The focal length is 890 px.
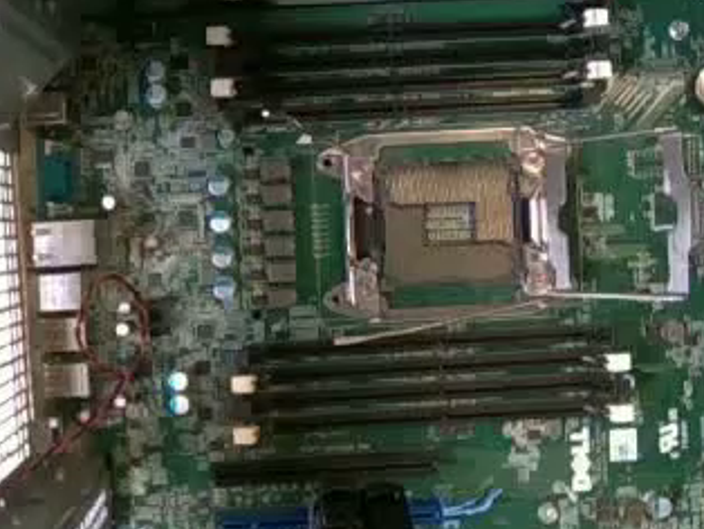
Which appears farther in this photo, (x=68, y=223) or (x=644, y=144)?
(x=644, y=144)

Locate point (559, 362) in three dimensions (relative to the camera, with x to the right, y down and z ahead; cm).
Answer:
(8.3, 3.9, 36.4)

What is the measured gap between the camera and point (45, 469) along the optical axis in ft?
1.08

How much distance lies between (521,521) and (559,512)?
16 millimetres

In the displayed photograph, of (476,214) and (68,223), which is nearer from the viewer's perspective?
(68,223)

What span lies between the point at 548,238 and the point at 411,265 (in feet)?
0.18

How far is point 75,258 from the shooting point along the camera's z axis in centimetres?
32.3

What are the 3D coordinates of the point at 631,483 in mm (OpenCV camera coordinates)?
(114, 90, 371)

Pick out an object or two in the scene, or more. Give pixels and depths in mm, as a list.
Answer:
- bare processor socket [454,223]: 360 mm
- motherboard [142,216]: 353 mm
- ram [420,393]: 361 mm

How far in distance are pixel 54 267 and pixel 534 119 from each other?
19.8cm

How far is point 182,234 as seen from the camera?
0.35 meters

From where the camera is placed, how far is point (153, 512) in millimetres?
359

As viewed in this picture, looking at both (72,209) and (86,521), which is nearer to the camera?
(86,521)

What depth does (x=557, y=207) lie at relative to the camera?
0.35 m

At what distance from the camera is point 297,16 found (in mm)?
353

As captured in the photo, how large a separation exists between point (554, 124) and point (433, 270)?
0.08 m

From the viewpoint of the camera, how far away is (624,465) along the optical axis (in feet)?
1.22

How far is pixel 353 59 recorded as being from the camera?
0.35 meters
